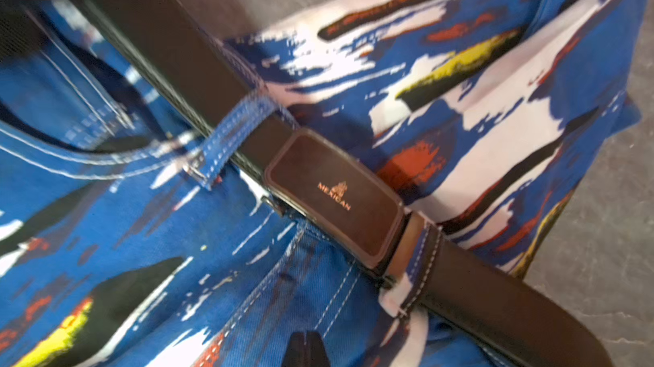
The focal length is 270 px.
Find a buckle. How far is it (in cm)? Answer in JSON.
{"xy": [321, 180], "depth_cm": 13.5}
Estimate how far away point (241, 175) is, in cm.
14.1
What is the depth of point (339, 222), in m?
0.131
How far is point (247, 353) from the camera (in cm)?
13.0
